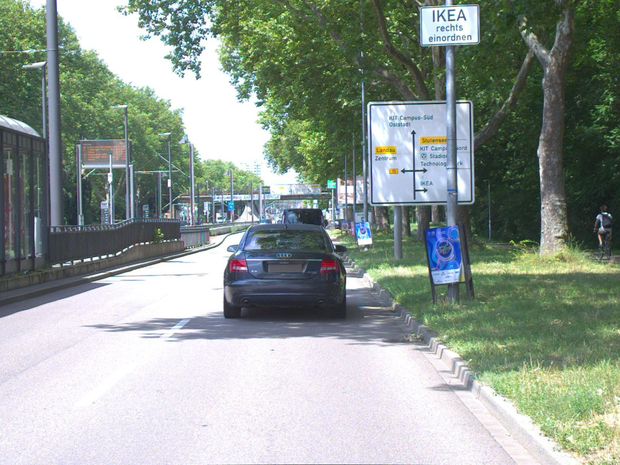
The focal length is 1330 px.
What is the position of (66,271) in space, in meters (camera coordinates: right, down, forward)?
(-5.54, 0.88, 30.25)

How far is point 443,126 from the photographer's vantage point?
135 feet

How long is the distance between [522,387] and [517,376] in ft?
2.39

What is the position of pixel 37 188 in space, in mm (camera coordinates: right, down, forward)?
(-5605, -899, 27317)

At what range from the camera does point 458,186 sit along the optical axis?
135 ft

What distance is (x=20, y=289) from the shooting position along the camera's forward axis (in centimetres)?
2461

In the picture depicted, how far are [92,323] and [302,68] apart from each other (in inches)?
1372

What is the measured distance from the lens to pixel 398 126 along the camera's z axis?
41.4 meters

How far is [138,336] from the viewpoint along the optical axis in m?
17.8

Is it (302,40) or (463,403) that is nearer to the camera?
(463,403)

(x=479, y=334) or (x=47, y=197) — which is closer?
(x=479, y=334)

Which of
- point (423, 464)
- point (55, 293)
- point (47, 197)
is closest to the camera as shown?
point (423, 464)

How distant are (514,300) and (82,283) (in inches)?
464

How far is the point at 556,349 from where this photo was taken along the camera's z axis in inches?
553

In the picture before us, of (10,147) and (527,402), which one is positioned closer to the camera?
(527,402)

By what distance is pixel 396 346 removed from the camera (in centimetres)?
1670

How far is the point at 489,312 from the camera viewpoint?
1866cm

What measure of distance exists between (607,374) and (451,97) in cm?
3671

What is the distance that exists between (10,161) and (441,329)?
37.7ft

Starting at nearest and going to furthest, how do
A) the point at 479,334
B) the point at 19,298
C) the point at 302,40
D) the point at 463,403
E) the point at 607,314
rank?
the point at 463,403, the point at 479,334, the point at 607,314, the point at 19,298, the point at 302,40

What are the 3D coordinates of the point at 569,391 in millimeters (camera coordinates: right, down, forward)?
(2142, 1304, 10981)

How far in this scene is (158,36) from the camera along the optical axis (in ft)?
165

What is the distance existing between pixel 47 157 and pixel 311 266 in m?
12.1
